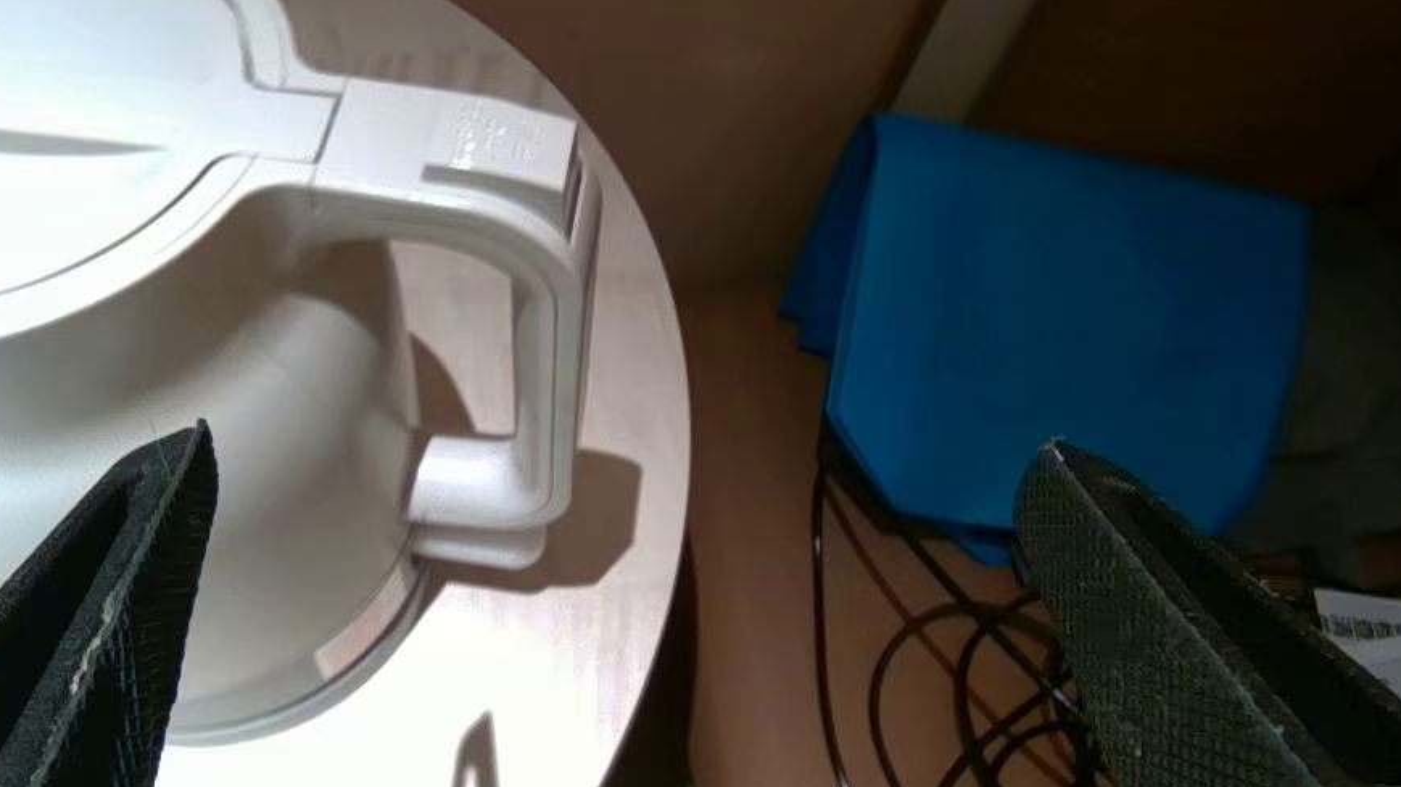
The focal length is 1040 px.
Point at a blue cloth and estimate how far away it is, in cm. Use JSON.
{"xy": [1044, 293], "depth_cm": 62.2}
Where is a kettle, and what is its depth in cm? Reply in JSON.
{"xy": [7, 181], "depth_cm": 16.2}
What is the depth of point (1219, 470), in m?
0.635
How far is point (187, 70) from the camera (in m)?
0.172
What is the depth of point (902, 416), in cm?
61.2
